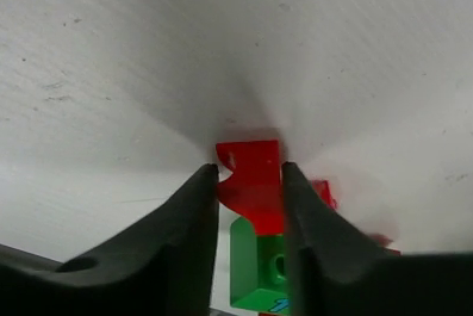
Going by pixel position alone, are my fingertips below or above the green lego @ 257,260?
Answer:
Above
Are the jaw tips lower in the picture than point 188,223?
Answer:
No
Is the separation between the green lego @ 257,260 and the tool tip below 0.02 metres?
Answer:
No
